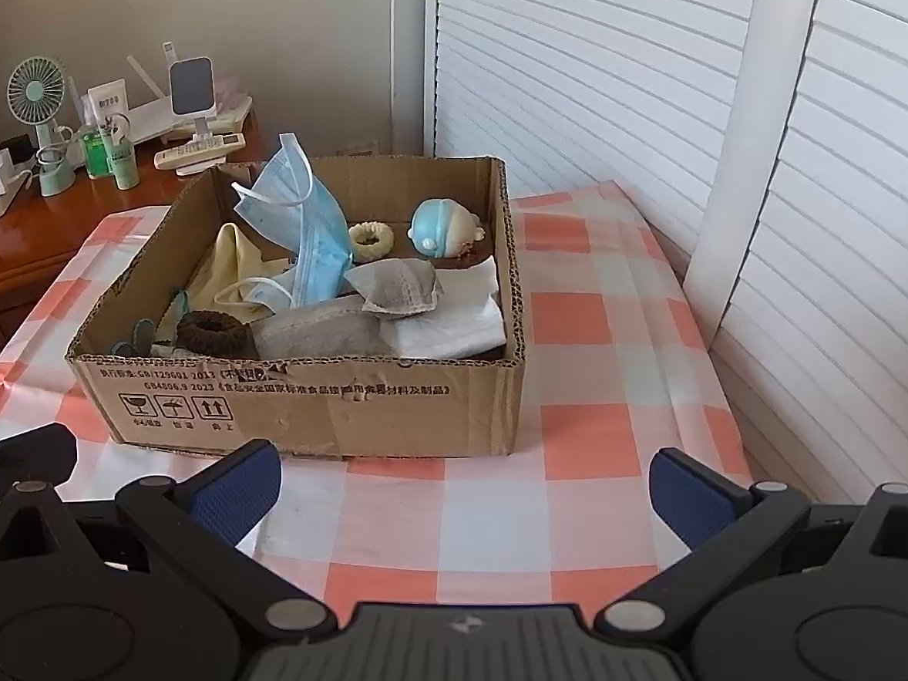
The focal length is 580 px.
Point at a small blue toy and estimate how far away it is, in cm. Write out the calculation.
Location: (441, 228)
Endpoints: (418, 207), (466, 252)
Apparent span = sqrt((466 - 418)^2 + (252 - 207)^2) = 66 px
Actual span: about 4.9 cm
Distance from the camera = focal length * actual span / apparent span = 580 * 4.9 / 66 = 43.1 cm
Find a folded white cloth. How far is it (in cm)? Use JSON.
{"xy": [464, 319], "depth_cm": 35.9}
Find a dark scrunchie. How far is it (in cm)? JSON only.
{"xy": [213, 332], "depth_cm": 33.8}
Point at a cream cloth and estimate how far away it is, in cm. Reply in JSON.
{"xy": [233, 257], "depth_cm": 39.8}
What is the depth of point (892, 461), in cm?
29.2
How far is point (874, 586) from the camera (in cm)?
5.2
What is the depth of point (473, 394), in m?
0.28
